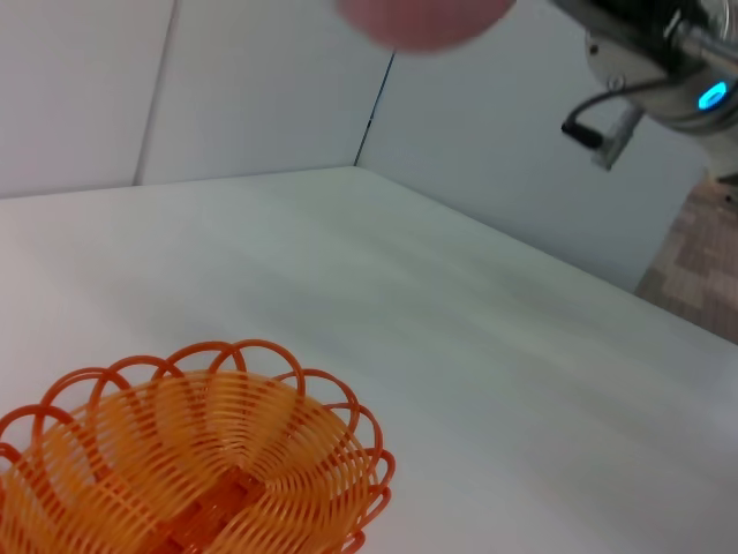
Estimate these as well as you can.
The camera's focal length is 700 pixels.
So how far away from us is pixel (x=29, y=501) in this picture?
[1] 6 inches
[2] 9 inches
[2] 9 inches
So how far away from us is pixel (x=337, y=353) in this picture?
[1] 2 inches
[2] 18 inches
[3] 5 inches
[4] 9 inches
[2] 18 inches
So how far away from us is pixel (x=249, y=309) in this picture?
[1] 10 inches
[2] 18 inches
[2] 18 inches
